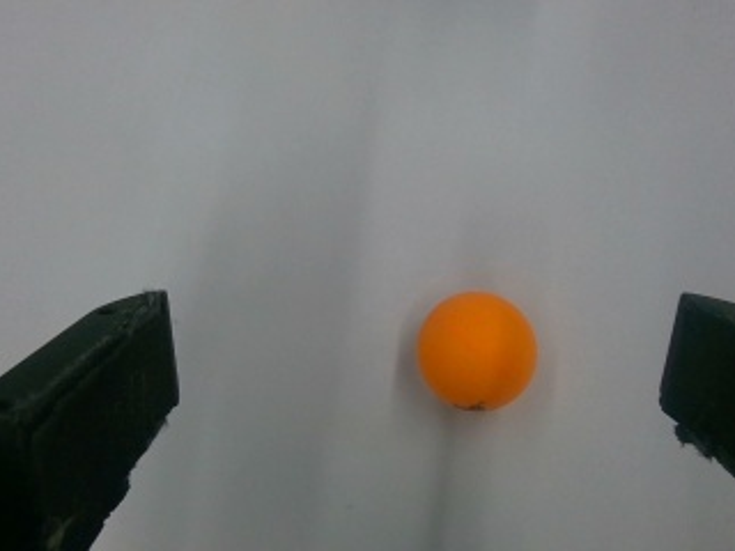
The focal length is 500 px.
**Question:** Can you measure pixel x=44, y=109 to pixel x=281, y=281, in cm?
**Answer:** 17.2 centimeters

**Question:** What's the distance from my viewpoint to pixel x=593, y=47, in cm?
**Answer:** 21.3 centimeters

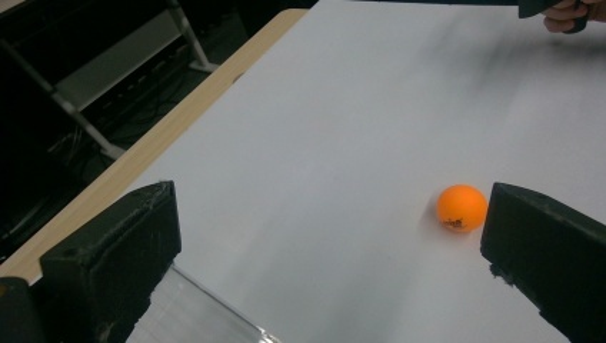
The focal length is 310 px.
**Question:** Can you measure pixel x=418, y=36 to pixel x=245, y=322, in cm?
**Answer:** 46.0 centimeters

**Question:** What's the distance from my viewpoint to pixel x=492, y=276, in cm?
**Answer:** 24.7 centimeters

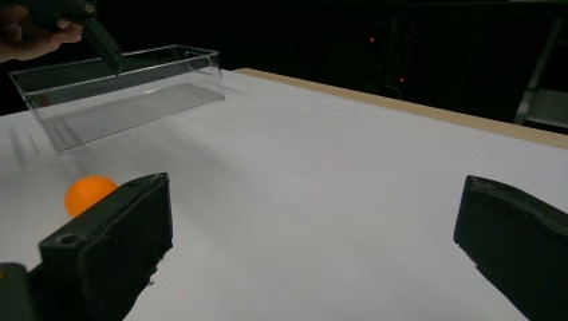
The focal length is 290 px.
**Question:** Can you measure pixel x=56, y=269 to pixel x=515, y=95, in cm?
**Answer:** 172.3 centimeters

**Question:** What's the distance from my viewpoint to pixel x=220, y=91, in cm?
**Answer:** 49.4 centimeters

